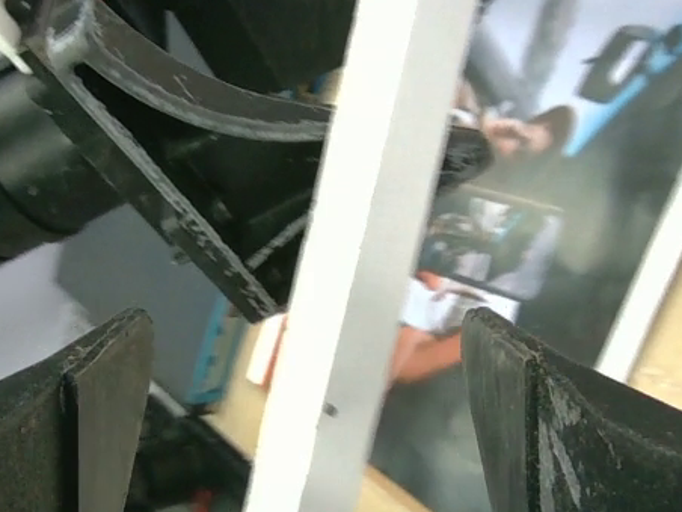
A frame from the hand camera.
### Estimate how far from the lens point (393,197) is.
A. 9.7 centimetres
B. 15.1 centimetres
B.

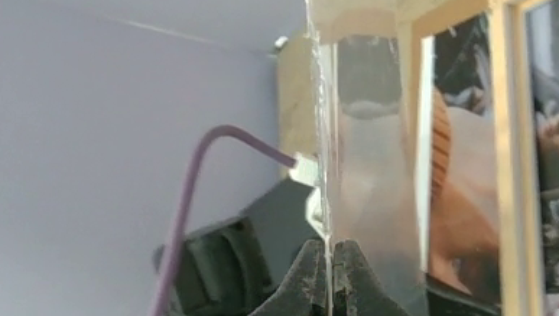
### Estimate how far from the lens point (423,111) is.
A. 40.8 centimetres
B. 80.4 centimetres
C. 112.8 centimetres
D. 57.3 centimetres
D.

